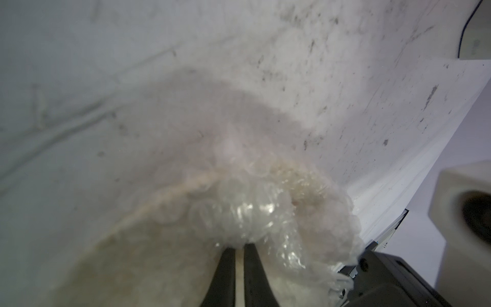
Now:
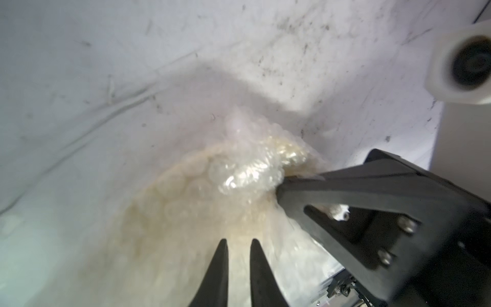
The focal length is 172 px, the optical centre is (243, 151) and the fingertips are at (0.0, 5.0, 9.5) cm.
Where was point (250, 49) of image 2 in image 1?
[247, 46]
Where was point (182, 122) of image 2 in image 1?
[158, 145]
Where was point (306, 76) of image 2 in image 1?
[312, 79]
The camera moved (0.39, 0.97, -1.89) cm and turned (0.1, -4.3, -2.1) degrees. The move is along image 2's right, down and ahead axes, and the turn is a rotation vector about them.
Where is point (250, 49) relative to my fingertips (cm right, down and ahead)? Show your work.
In image 1: (247, 46)
Lens distortion: small
Corrected for the turn = (247, 46) rotated by (-0.1, 4.3, 2.1) degrees = (264, 46)
Shift in x = 264 - 250 = 14 px
Pixels from centre = 264 - 243 = 21 px
Depth = (focal length * move right - pixels from centre * move ahead) / shift = (172 * 0.39 - 21 * (-1.89)) / 14 = (67.08 - (-39.69)) / 14 = 106.77 / 14 = 7.6 cm
Right of the camera ≈ 0.3 cm
Down from the camera ≈ -4.2 cm
From the fingertips = (right, down, depth) - fingertips = (0.3, -4.2, 7.6) - (0.0, 5.0, 9.5) = (0.3, -9.2, -1.9) cm
Between the fingers? no
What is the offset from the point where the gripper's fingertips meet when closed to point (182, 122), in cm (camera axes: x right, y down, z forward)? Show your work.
In image 1: (158, 145)
Lens distortion: small, but non-square pixels can throw off triangulation
Estimated depth ≈ 7.9 cm
Right of the camera = (x - centre x) * depth / focal length = (182 - 243) * 7.9 / 172 = -2.8 cm
Down from the camera = (y - centre y) * depth / focal length = (122 - 151) * 7.9 / 172 = -1.3 cm
From the fingertips = (right, down, depth) - fingertips = (-2.8, -1.3, 7.9) - (0.0, 5.0, 9.5) = (-2.8, -6.3, -1.6) cm
Between the fingers? no
